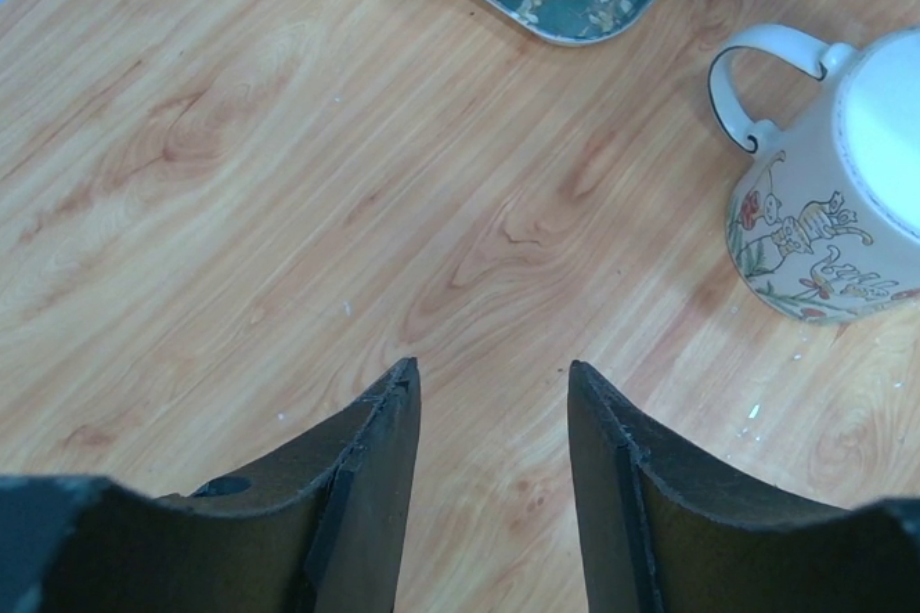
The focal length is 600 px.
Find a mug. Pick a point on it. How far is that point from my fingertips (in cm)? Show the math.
Where the fingertips would meet: pixel (491, 373), depth ≈ 14.9 cm
Mug: pixel (904, 194), depth ≈ 22.0 cm
Forward = object depth − fingertip depth = 22.0 − 14.9 = 7.1 cm
Right of the fingertips ≈ 15.2 cm
Down from the fingertips ≈ -5.8 cm
Straight-line distance = √(forward² + right² + down²) = √(7.1² + 15.2² + (-5.8)²) = 17.8 cm
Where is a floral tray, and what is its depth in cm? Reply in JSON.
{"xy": [587, 3], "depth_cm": 35.9}
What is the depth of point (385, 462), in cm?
9.7
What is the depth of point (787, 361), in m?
0.313
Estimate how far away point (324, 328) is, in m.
0.315
